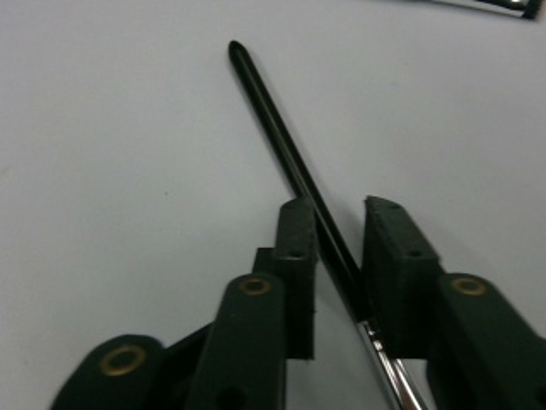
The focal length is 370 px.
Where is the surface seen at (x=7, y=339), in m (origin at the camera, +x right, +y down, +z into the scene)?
(-0.074, 0.038, 0.111)

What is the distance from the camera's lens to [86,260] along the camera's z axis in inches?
4.56

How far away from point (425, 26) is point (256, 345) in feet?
0.439

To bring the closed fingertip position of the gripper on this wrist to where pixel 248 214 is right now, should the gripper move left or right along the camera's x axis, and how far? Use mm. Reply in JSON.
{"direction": "left", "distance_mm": 27}

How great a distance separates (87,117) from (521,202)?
5.78 inches

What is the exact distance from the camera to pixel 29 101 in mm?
133

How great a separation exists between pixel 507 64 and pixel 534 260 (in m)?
0.073

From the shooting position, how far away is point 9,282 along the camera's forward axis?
0.378 ft

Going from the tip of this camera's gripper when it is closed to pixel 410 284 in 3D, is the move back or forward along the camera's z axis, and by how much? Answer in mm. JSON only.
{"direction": "back", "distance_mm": 42}

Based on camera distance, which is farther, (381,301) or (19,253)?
(19,253)

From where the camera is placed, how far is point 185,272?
113mm

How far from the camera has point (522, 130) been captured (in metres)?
0.121

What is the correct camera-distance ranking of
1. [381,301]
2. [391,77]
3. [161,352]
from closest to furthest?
1. [161,352]
2. [381,301]
3. [391,77]

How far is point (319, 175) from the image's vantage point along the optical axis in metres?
0.120

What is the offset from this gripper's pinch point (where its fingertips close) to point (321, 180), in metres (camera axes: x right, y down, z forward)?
(-0.003, -0.014, 0.008)

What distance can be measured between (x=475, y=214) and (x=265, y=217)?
0.067m

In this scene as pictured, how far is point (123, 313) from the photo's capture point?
111mm

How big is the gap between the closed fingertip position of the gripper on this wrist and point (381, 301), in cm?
3.5

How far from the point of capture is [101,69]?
0.136 metres

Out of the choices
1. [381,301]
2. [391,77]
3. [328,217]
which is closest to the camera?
[381,301]

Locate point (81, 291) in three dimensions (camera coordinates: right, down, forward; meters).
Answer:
(-0.056, 0.025, 0.113)

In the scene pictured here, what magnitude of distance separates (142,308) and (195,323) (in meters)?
0.016

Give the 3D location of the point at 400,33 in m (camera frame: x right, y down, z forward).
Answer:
(0.048, -0.064, 0.135)

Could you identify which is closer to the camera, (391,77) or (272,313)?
(272,313)

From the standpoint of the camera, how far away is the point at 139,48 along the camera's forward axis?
138mm

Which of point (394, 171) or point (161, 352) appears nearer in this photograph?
point (161, 352)

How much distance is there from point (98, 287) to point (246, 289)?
6.6 cm
